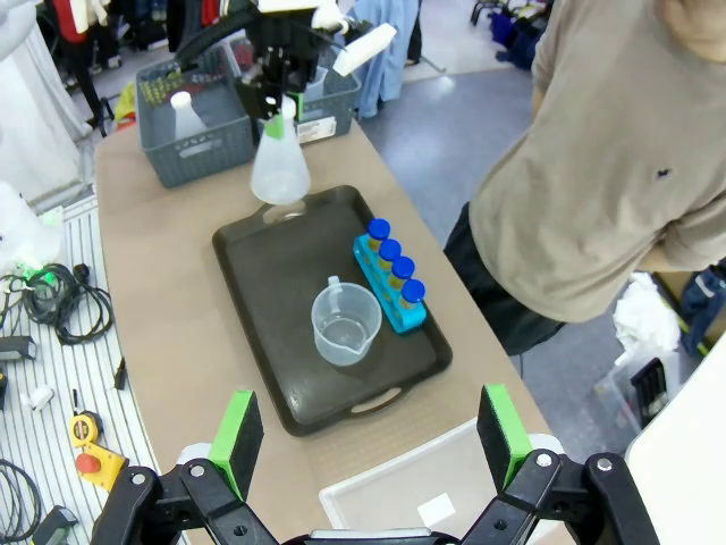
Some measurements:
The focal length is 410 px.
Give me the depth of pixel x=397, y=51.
69.0 in
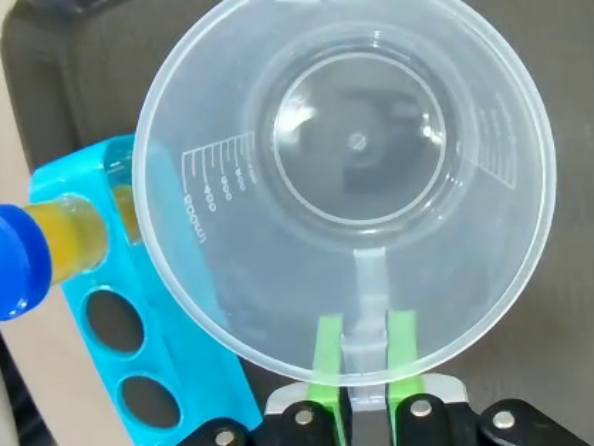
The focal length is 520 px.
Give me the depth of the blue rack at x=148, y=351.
7.6 in
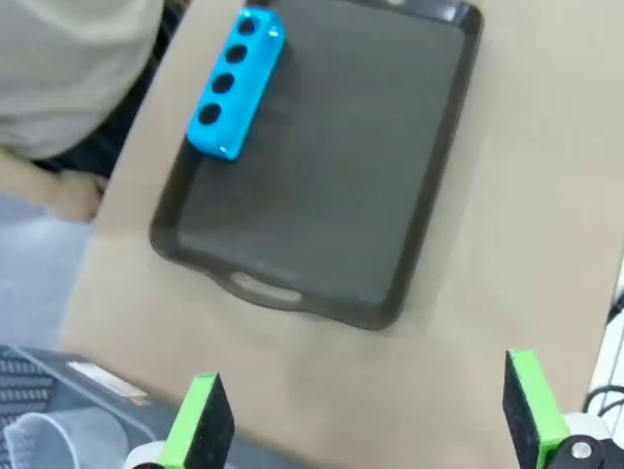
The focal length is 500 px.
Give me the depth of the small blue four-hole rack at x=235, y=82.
20.6 in
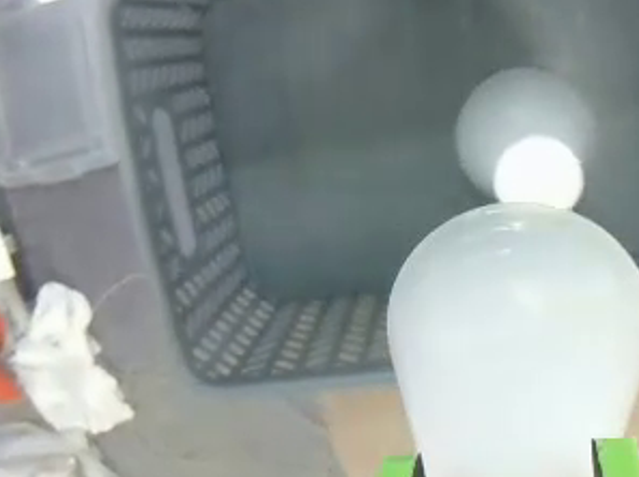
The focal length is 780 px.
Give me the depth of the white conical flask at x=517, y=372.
6.7 in
